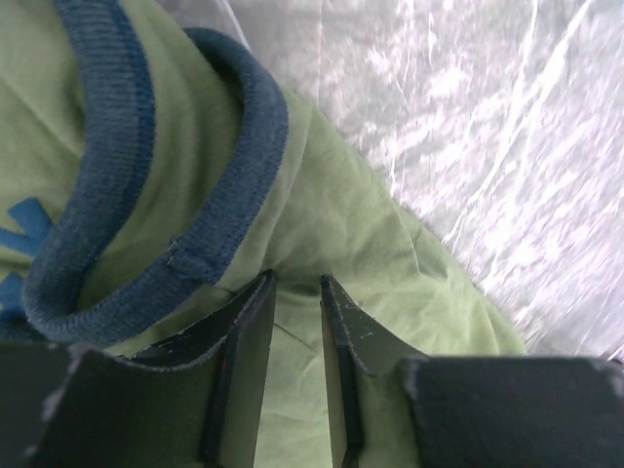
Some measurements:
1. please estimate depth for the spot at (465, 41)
The camera is 6.1 in from the spot at (465, 41).
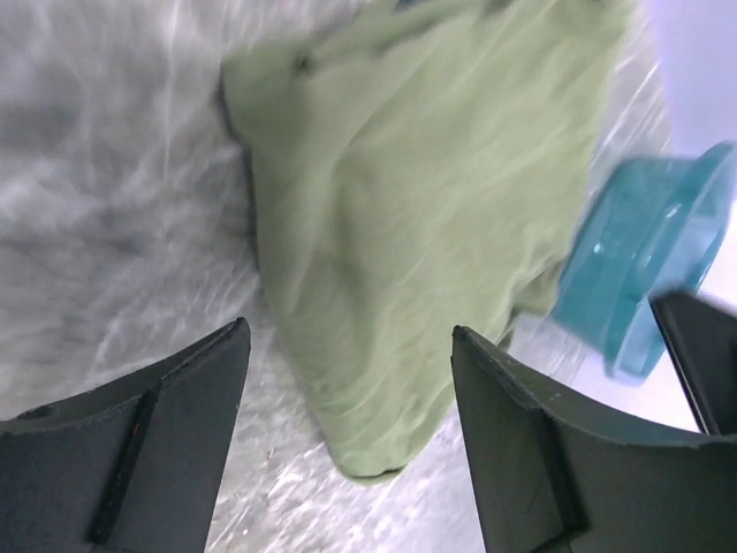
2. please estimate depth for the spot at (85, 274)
The camera is 5.9 in from the spot at (85, 274).
